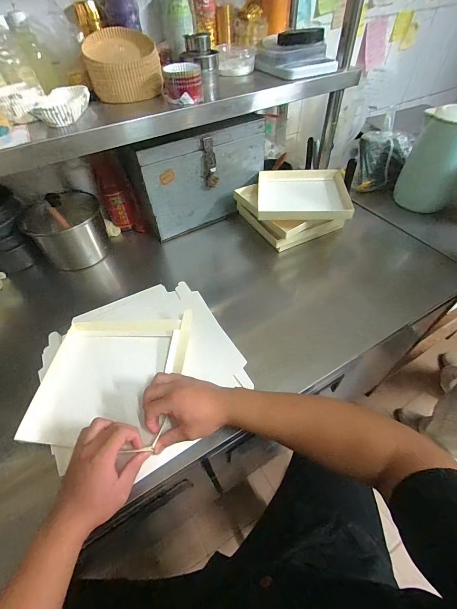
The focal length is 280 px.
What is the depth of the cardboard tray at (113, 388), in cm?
51.5
